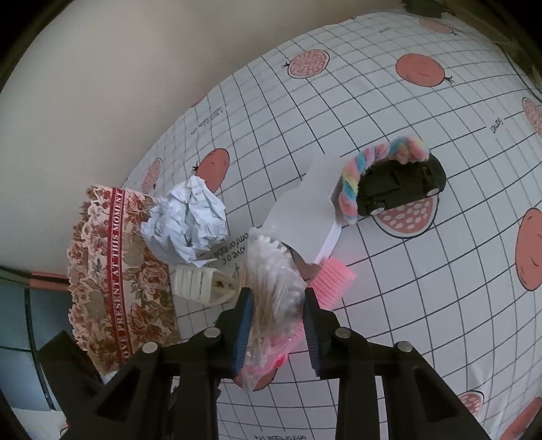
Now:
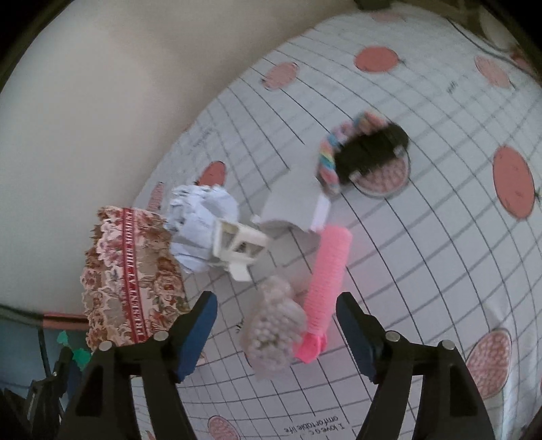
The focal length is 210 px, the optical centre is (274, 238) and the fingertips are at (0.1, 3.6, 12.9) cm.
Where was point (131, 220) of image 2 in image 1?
[121, 202]
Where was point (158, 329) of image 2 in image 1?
[139, 326]
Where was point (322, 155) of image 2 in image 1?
[346, 181]
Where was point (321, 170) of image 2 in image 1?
[340, 197]
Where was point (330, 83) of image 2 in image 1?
[364, 84]
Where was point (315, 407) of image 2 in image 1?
[286, 424]
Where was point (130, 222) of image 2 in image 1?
[119, 205]
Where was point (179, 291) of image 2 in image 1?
[164, 284]
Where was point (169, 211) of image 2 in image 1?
[160, 199]
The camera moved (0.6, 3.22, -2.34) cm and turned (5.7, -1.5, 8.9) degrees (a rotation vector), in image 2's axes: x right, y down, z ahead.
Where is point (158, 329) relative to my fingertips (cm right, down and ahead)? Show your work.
Match in image 1: (139, 326)
Lens distortion: too large to triangulate
Depth ≈ 20.1 cm
Right of the camera ≈ -13.6 cm
Down from the camera ≈ 10.8 cm
Offset = (right, down, depth) - fingertips = (-13.6, 10.8, 20.1) - (0.1, 3.6, 12.9) = (-13.7, 7.2, 7.2) cm
Between the fingers? no
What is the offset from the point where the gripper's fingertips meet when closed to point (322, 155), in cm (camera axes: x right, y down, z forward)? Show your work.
Match in image 1: (346, 181)
Lens distortion: small
With the camera's turn undone = (346, 181) rotated by (-5.7, 1.5, -8.9) degrees = (342, 192)
Shift in y = 192 - 155 = 37 px
Pixels from centre = 192 - 238 = -46 px
Depth = (focal length * move down - pixels from centre * move ahead) / shift = (210 * 3.22 - (-46) * (-2.34)) / 37 = (676.2 - 107.64) / 37 = 568.56 / 37 = 15.4 cm
Right of the camera ≈ 3.8 cm
Down from the camera ≈ -6.6 cm
Offset = (right, down, depth) - fingertips = (3.8, -6.6, 15.4) - (0.1, 3.6, 12.9) = (3.7, -10.2, 2.5) cm
Between the fingers? no
